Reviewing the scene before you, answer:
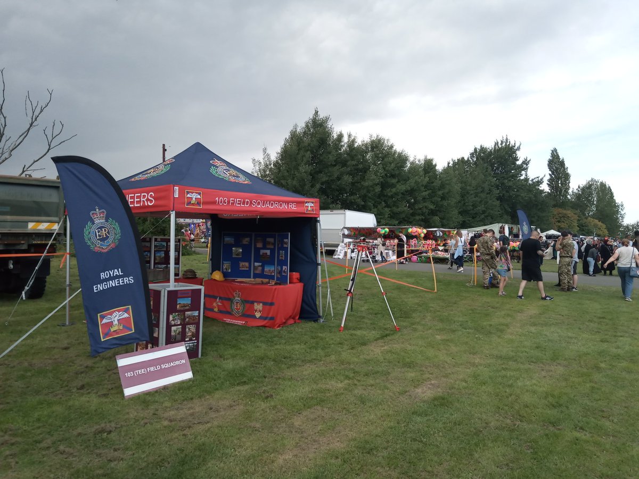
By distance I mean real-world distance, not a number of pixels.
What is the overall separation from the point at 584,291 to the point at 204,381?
37.3 ft

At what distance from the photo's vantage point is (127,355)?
4395 millimetres

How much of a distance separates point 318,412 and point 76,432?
2.07 meters

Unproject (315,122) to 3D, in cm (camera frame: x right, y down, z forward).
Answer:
(-35, -1035, 3684)

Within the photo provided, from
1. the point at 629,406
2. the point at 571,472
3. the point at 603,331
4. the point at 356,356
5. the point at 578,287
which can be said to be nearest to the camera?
the point at 571,472

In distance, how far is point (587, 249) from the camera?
57.3ft

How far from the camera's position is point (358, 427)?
3666 mm

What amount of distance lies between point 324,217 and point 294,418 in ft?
73.8

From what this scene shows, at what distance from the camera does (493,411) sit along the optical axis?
401 cm

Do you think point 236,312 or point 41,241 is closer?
point 236,312

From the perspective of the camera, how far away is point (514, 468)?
121 inches

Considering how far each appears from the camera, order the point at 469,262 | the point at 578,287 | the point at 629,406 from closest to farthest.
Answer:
the point at 629,406 < the point at 578,287 < the point at 469,262

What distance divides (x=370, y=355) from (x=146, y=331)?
2.91 m

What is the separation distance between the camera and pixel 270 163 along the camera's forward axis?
37.8 metres

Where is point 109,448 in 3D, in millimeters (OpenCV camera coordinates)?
(-1637, 1632, 3264)

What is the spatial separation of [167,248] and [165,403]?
4953mm

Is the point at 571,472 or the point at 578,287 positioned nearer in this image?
the point at 571,472

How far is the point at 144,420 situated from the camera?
12.3 feet

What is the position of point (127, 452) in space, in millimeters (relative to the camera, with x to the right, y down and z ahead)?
(-1481, 1637, 3215)

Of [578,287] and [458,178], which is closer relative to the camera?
[578,287]

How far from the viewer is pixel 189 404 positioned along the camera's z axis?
4.09 m

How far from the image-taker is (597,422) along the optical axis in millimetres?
3807

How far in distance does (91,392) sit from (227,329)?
9.05 feet
